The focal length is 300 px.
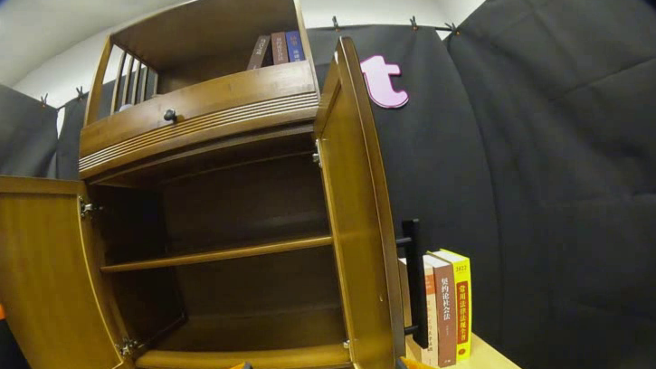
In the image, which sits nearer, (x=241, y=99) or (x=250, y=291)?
(x=241, y=99)

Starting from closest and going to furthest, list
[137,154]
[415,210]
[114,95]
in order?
[137,154], [114,95], [415,210]

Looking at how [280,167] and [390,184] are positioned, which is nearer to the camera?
[280,167]

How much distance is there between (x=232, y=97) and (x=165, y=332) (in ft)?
2.390

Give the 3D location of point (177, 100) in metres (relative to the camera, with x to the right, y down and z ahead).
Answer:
(-0.301, -0.207, 0.517)

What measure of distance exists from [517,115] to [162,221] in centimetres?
127.5

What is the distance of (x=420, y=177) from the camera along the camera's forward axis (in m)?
1.033

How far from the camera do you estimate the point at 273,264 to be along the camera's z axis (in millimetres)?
826

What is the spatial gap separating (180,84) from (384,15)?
1.013 m

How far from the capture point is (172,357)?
18.93 inches

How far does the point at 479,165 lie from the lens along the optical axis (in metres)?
1.021

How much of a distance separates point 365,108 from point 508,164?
0.952 m

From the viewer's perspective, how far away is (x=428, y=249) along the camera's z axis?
0.988 metres

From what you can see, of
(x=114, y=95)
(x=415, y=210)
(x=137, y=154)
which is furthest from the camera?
(x=415, y=210)

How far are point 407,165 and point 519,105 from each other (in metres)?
0.507

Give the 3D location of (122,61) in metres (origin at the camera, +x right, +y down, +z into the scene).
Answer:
(-0.676, -0.518, 0.713)

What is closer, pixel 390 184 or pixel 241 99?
pixel 241 99

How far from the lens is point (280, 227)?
0.814 meters

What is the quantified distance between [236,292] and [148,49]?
1009 millimetres

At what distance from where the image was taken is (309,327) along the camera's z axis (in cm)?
64.8

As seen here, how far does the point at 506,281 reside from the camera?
0.909 m

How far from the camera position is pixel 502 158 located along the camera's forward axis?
3.109ft

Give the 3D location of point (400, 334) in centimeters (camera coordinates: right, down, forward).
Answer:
(5.5, 12.3, 18.3)
